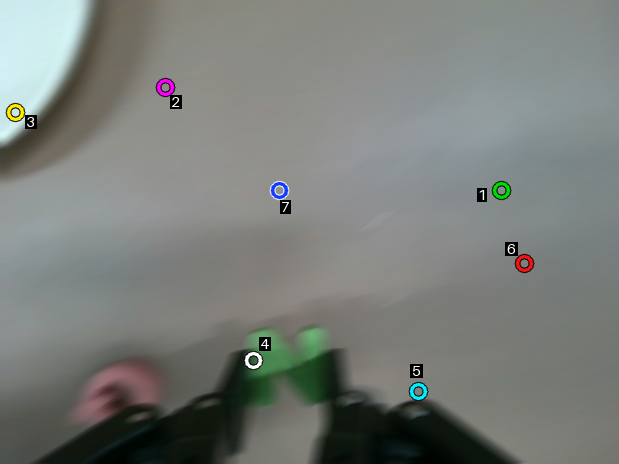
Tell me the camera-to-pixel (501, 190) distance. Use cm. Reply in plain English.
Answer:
I'd estimate 19.5 centimeters.
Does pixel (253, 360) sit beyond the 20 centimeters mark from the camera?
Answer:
no
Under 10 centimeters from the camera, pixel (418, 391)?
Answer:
no
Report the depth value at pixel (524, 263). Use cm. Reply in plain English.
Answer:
About 19.8 centimeters from the camera.
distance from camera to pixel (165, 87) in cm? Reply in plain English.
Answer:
I'd estimate 18.5 centimeters.
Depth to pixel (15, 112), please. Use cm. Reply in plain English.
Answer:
That's 16.3 centimeters.
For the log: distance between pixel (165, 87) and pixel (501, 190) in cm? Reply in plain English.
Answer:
Around 17.9 centimeters.
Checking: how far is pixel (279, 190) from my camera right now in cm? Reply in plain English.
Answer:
I'd say 19.1 centimeters.
